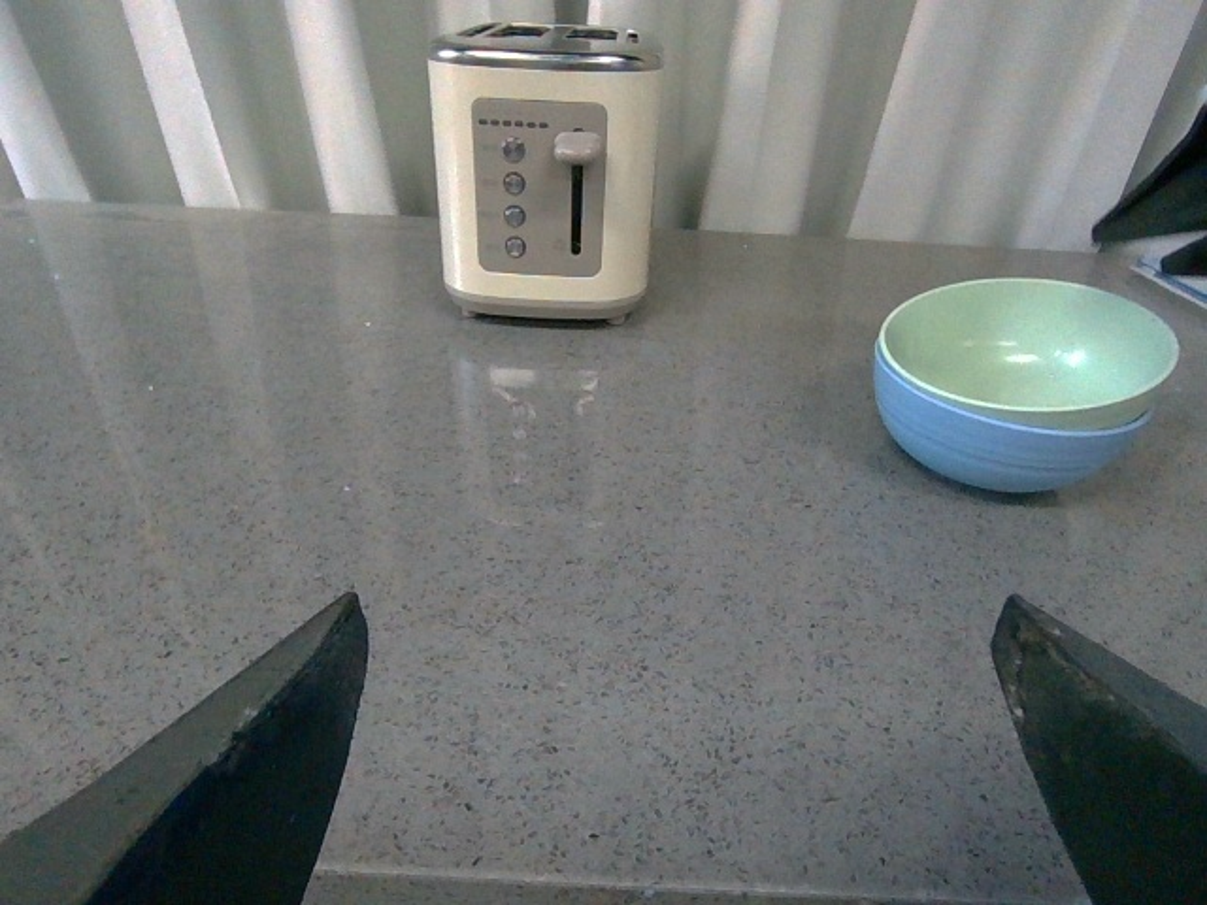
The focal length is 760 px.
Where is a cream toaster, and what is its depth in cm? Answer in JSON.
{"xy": [542, 108], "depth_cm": 45.4}
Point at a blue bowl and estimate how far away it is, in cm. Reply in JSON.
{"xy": [977, 451], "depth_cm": 34.9}
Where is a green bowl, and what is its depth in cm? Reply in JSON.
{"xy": [1045, 353], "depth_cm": 42.4}
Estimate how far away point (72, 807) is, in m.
0.06
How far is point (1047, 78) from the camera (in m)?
0.70
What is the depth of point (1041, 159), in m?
0.74
